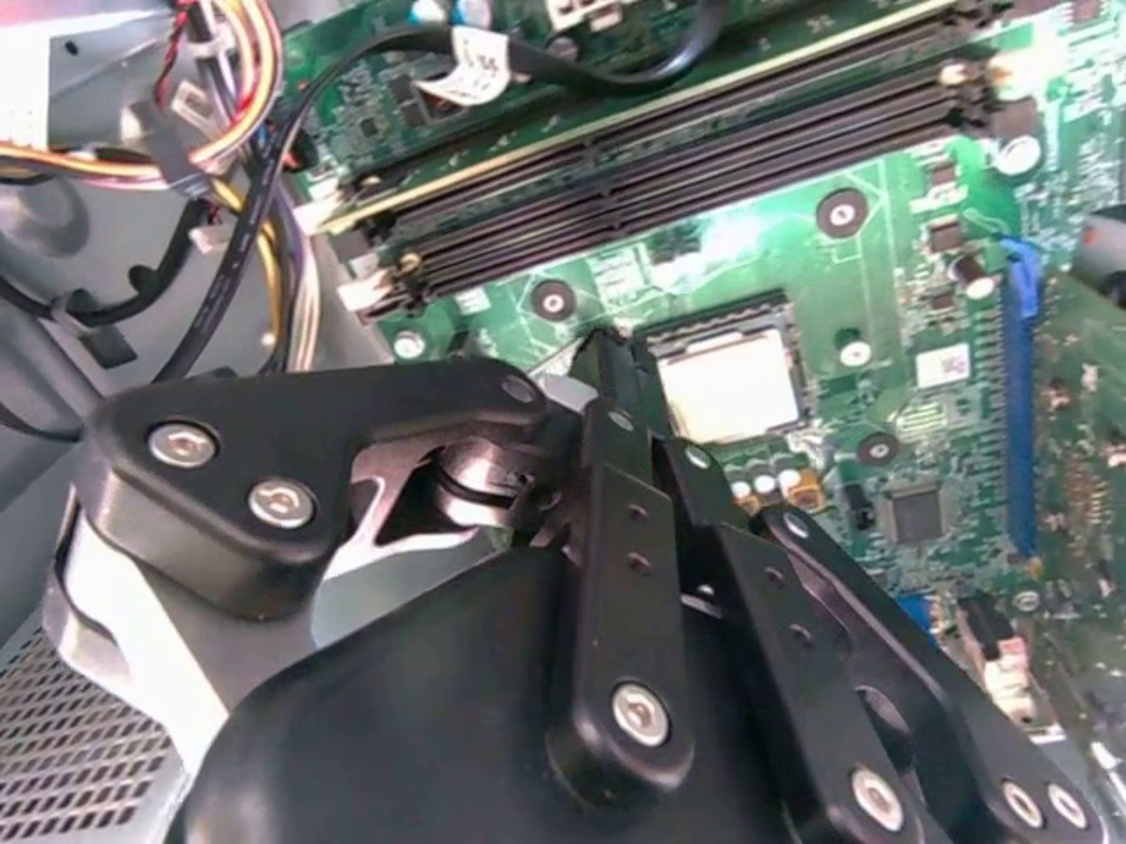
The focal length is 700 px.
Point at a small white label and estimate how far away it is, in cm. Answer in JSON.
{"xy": [945, 368], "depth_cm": 18.8}
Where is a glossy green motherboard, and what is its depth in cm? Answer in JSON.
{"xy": [898, 291], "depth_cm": 17.6}
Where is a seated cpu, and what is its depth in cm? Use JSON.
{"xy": [731, 387], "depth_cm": 18.9}
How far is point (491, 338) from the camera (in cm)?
19.4
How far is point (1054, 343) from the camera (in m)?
0.158
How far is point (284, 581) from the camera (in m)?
0.069
